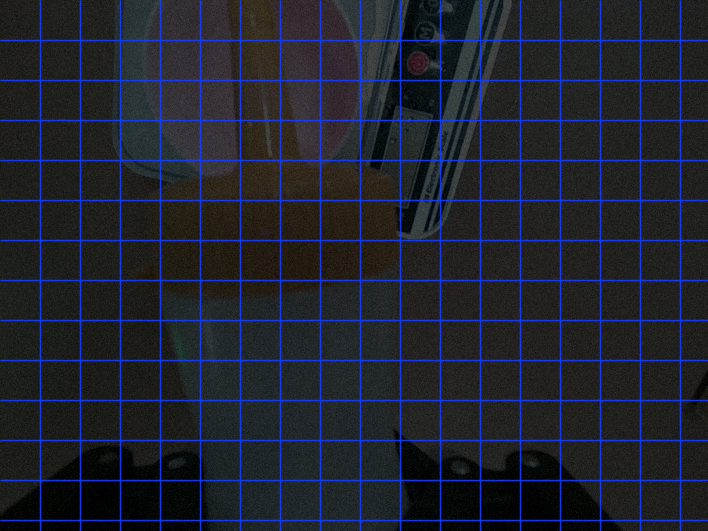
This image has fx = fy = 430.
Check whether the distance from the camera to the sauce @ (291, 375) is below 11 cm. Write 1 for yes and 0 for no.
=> 1
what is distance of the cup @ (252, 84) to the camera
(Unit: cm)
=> 8.5
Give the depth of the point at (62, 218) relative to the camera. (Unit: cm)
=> 30.8
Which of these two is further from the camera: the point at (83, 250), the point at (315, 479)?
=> point at (83, 250)
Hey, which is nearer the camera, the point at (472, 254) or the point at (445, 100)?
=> point at (445, 100)
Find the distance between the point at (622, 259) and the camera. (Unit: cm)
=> 27.0
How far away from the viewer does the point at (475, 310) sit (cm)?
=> 29.3
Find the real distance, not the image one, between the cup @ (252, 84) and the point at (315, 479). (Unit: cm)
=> 8.1
